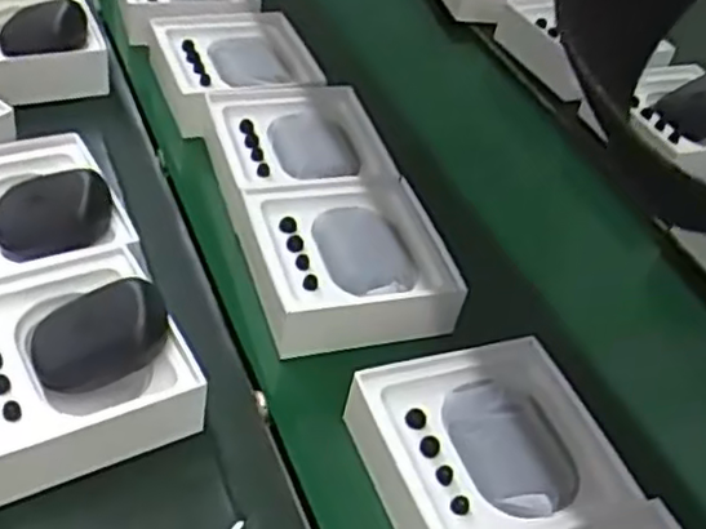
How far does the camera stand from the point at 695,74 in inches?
34.48

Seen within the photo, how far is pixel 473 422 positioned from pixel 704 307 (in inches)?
11.12

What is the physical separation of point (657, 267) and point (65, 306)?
1.679 feet

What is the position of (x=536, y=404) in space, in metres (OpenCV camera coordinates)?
(0.117, 0.089, 0.561)

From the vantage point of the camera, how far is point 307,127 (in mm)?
763

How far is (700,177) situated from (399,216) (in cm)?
31.6

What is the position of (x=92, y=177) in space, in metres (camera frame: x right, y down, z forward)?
(-0.182, -0.061, 0.610)

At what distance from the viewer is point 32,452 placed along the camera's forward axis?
0.476 m

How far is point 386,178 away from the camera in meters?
0.713

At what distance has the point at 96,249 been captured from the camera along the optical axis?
597mm

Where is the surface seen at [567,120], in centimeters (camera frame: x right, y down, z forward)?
(22.3, -15.0, 91.5)

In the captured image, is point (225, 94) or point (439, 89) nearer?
point (225, 94)

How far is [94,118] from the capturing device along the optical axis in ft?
2.563

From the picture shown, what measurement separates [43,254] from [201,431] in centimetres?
17.0

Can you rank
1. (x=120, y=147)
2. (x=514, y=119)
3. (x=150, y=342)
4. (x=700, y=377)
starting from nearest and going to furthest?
(x=150, y=342) < (x=700, y=377) < (x=120, y=147) < (x=514, y=119)

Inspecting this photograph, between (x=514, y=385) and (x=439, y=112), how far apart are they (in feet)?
1.722

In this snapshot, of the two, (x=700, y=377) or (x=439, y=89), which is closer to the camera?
(x=700, y=377)

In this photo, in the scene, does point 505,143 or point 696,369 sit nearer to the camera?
point 696,369

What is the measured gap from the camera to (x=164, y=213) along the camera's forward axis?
2.343 ft

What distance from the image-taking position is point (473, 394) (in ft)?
1.866

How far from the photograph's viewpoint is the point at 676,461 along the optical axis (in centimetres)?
65.8

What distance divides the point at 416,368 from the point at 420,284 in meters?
0.084

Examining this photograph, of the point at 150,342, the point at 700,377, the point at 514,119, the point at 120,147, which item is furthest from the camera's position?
the point at 514,119
